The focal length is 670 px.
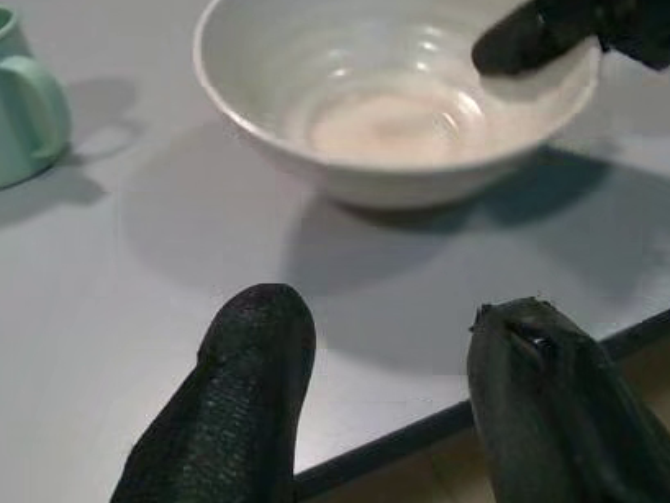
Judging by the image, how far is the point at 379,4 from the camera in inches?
13.30

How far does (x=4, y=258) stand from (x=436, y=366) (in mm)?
212

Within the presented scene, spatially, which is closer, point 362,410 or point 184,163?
point 362,410

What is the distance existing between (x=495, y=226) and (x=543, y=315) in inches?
8.94

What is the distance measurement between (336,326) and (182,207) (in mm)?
115

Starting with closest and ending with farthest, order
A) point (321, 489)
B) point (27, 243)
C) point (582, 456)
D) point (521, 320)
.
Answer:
point (582, 456) → point (521, 320) → point (321, 489) → point (27, 243)

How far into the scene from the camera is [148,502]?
58 millimetres

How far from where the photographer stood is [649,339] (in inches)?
10.46

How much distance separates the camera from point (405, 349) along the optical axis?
0.840 feet

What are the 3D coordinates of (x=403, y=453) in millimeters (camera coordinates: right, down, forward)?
(24, 70, 231)

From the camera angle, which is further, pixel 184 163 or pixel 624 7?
pixel 184 163

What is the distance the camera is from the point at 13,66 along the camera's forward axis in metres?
0.339

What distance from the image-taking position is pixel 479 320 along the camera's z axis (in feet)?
0.330

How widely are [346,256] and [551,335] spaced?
8.72 inches

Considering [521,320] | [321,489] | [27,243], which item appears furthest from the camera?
[27,243]

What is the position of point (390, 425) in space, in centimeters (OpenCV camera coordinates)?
(1.9, 6.0, 23.0)

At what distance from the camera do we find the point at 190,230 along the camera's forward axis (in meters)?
0.322

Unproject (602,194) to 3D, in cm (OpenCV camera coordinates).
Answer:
(12.5, -2.7, 31.6)

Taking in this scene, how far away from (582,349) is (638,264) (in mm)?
229

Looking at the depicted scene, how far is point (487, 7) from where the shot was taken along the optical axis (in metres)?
0.322

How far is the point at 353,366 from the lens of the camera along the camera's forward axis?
252mm

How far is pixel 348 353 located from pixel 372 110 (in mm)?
134

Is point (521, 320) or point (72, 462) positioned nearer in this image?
point (521, 320)
